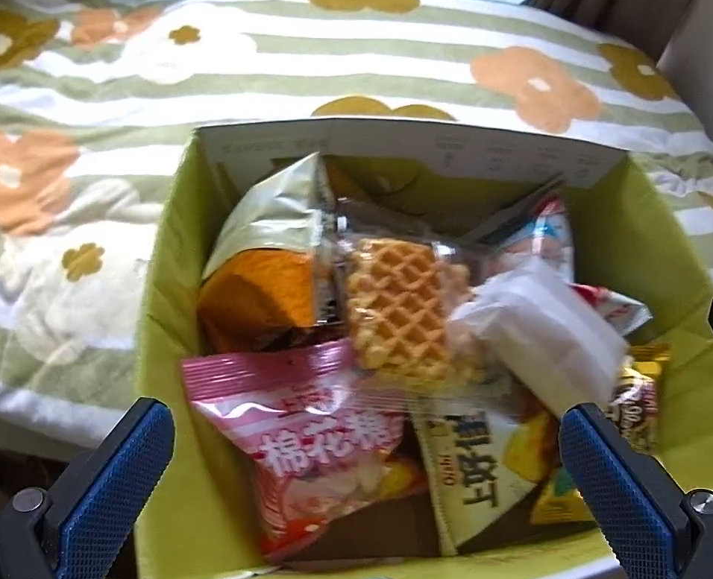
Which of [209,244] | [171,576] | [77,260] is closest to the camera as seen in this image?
[171,576]

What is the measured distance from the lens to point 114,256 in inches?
22.08

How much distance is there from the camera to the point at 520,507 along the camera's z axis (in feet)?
0.845

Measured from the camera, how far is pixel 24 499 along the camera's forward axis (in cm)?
6.4

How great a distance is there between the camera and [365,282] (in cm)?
23.8

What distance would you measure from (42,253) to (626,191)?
27.32 inches

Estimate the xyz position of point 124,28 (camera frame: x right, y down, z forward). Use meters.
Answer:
(-0.553, -0.608, 0.855)

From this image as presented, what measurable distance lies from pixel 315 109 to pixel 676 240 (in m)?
0.629

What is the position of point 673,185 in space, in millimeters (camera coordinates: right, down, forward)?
(639, -207, 753)

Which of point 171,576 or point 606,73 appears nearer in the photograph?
point 171,576

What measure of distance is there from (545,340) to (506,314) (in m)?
0.025

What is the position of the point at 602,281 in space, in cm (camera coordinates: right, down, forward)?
(18.9, -0.5, 31.7)

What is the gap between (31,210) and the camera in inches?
22.41

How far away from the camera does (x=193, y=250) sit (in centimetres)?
25.4

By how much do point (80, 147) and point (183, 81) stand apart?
9.03 inches

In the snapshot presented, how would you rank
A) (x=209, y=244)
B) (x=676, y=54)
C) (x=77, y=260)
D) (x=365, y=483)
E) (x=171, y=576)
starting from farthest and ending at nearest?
(x=676, y=54) → (x=77, y=260) → (x=209, y=244) → (x=365, y=483) → (x=171, y=576)

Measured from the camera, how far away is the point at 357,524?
0.839ft

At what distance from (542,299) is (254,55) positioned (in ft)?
2.642

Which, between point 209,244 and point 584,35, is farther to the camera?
point 584,35

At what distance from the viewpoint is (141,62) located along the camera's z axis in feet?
2.525

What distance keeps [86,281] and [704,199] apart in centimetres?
107.6

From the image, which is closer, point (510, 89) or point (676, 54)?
point (510, 89)

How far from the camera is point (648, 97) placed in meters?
0.900
